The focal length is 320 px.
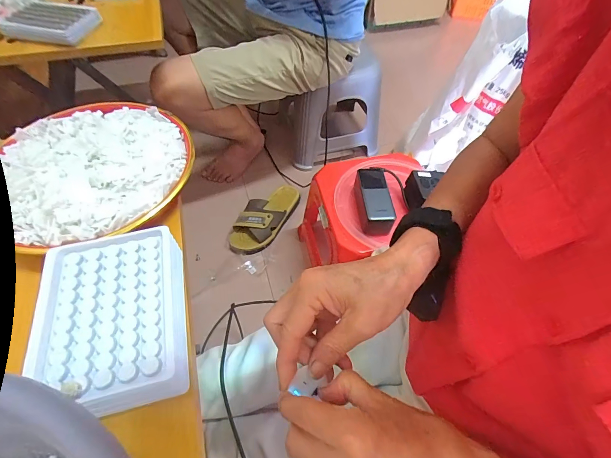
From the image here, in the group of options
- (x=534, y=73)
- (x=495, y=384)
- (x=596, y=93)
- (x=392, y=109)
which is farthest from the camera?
(x=392, y=109)

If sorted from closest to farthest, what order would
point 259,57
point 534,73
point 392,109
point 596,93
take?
point 596,93, point 534,73, point 259,57, point 392,109

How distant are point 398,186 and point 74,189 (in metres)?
0.569

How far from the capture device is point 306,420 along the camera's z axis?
0.642 ft

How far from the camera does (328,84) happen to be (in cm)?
84.4

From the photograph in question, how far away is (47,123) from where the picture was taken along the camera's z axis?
14.44 inches

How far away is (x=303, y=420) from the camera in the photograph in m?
0.198

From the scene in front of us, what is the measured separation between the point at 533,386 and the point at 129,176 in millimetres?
411

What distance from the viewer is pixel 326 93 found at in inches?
35.03

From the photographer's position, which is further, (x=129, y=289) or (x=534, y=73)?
(x=129, y=289)

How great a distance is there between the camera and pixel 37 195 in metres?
0.304

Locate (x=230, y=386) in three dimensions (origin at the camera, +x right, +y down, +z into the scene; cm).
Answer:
(-10.3, 21.6, 43.4)

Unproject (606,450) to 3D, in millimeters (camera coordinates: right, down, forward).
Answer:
(187, 138, 197)

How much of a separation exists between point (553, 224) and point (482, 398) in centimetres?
15.3

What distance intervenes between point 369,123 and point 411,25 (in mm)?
1003

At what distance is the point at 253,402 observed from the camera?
45.9 cm

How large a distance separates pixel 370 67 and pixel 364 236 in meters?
0.551

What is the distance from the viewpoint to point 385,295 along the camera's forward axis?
22.1cm

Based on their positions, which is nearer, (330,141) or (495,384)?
(495,384)

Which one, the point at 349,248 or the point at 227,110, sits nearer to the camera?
the point at 349,248

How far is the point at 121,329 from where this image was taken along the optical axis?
235 mm

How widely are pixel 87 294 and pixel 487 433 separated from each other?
0.341 meters

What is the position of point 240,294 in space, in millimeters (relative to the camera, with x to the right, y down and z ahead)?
(-168, 170, 822)
